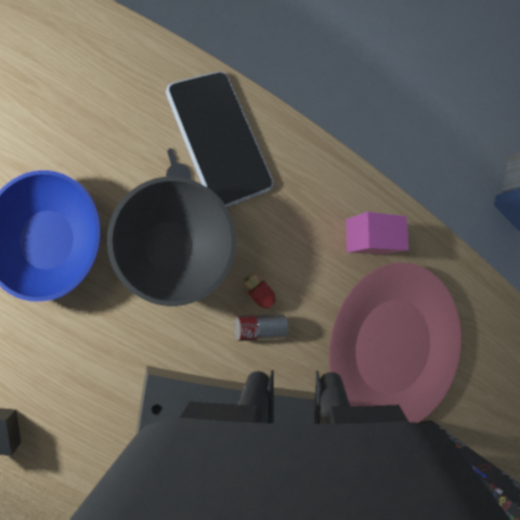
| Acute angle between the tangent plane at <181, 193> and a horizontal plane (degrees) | 63 degrees |
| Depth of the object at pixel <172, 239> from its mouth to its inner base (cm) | 5 centimetres |
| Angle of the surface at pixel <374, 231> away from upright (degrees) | 88 degrees |
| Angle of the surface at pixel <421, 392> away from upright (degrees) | 69 degrees |
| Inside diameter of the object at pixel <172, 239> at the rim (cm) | 11 centimetres |
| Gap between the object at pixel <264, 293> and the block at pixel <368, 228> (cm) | 11 centimetres |
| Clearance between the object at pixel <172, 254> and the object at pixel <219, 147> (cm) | 2 centimetres |
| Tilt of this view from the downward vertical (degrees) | 19 degrees |
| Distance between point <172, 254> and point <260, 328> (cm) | 11 centimetres |
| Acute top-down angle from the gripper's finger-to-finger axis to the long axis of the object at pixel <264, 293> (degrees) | 47 degrees |
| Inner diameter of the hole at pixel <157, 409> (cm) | 1 centimetre |
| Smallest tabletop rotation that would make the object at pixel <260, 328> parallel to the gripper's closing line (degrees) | 2 degrees |
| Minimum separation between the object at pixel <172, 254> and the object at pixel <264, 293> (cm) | 4 centimetres |
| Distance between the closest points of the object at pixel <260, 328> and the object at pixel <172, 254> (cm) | 5 centimetres |
